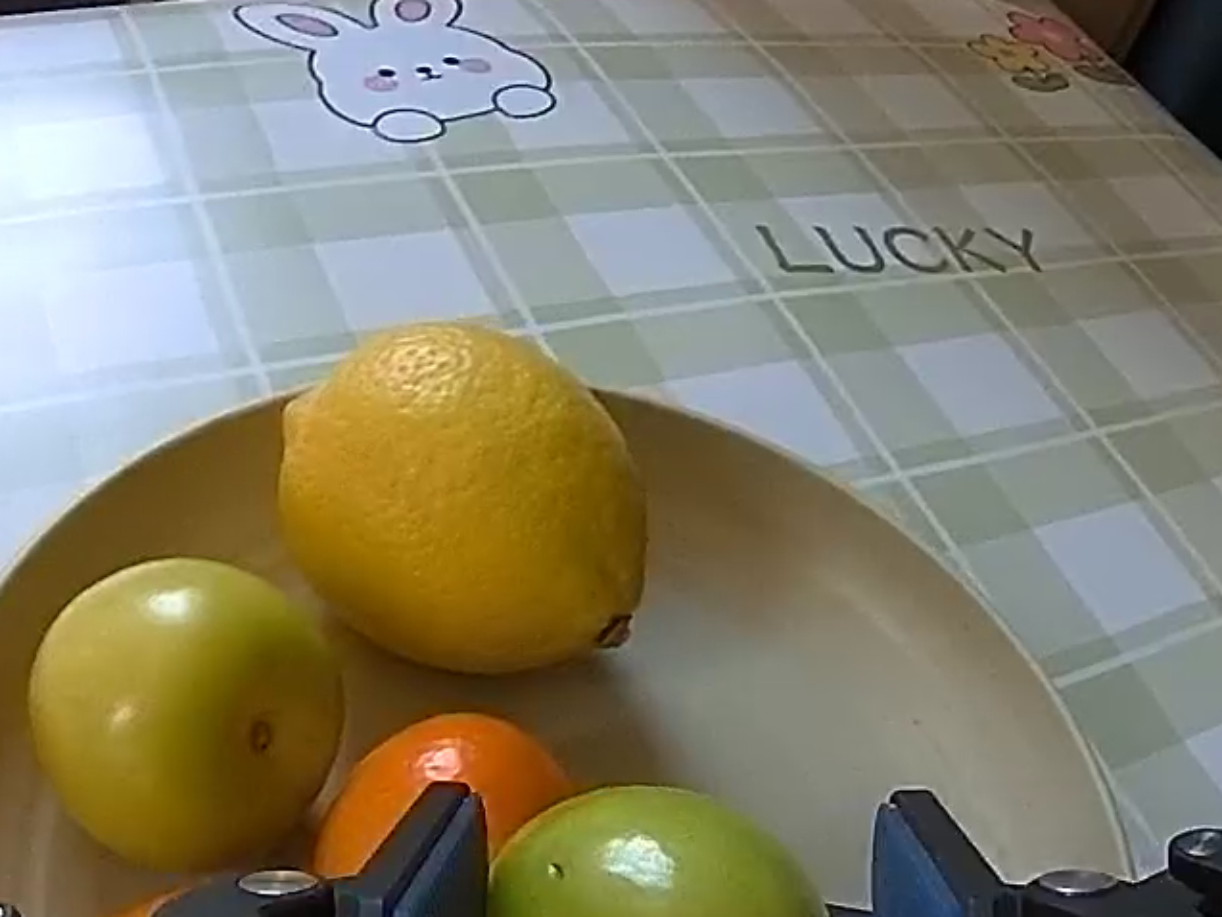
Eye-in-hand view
Q: Turn the picture upside down. Is the lemon now to the right or left of the yellow-green fruit near [187, 712]?
A: Left
Q: If a card slides sideways across the lens and the lemon is still visible after the yellow-green fruit near [187, 712] is hidden, which side did the card come from, left or right?
A: Left
